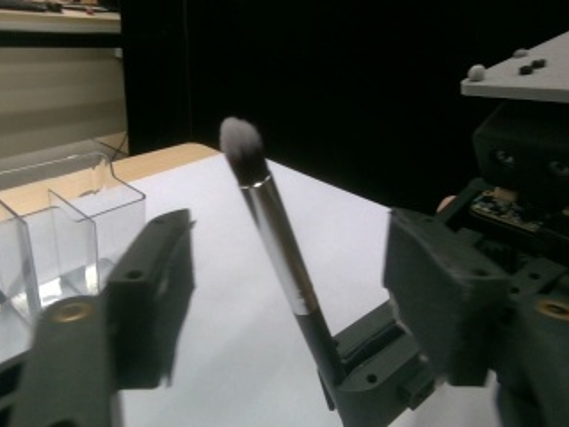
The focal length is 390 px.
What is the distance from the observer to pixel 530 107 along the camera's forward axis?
0.473 ft

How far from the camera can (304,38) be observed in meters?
1.06

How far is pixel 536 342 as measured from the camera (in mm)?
64

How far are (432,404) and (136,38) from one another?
4.115 ft

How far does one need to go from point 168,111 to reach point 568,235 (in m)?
1.41

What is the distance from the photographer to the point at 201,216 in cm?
42.2

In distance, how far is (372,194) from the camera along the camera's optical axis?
110.1 cm

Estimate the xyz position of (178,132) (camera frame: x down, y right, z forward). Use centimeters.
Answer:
(-31.3, -41.2, 146.6)

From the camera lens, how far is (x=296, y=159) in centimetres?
121.4

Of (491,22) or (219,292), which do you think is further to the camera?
(491,22)

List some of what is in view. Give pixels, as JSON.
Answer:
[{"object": "makeup brush", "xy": [276, 241]}]

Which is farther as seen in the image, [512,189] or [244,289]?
[244,289]

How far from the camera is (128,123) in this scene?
1.30 meters

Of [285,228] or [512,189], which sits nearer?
[285,228]

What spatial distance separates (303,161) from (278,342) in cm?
95.4

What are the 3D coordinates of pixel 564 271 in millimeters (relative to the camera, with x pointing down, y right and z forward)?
(19, 94, 137)

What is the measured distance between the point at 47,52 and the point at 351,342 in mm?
1575

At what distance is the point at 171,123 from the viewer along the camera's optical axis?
4.700ft
